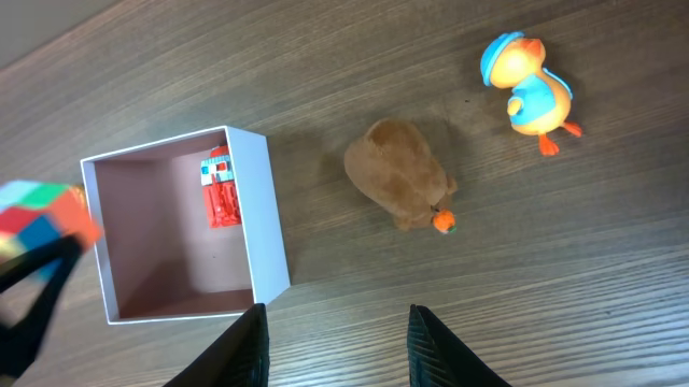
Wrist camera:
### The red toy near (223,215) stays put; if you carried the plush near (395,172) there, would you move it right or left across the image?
Left.

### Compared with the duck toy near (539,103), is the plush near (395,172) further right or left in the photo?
Left.

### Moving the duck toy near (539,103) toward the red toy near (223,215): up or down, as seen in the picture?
Down.

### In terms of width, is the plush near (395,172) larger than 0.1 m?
No.

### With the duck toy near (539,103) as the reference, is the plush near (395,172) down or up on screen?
Down.

